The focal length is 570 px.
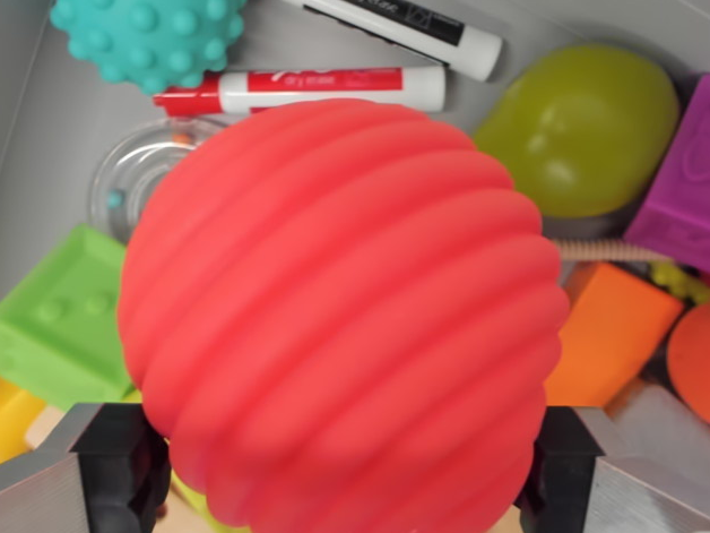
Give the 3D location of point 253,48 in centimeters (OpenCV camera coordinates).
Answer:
(-4.3, -9.3, 24.6)

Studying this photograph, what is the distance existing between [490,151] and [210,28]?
0.371 ft

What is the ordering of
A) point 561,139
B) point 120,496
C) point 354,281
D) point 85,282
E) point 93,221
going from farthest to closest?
point 93,221 > point 85,282 > point 561,139 > point 120,496 > point 354,281

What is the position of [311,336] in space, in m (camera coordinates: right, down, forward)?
(-0.005, 0.009, 0.072)

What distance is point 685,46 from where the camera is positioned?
20.4cm

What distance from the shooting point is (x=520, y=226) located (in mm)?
86

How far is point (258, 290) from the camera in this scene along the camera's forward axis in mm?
73

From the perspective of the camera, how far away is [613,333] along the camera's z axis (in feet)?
0.857

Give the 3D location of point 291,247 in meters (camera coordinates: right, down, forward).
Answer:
(-0.008, -0.002, 0.073)

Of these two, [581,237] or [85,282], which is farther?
[581,237]

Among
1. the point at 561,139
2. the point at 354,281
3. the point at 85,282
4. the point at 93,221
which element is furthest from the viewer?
the point at 93,221

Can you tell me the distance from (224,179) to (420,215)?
2.8cm

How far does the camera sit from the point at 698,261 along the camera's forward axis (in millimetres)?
235

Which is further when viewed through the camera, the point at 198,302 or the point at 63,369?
the point at 63,369

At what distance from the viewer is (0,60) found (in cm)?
21.9

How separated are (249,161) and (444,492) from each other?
5.3 cm

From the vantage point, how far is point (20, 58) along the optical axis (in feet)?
0.751

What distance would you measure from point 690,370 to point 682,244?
0.171 feet

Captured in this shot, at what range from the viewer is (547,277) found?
0.085 meters

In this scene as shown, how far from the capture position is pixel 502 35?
24.2 cm

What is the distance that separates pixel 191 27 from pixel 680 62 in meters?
0.179

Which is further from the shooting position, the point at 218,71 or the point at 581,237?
the point at 581,237
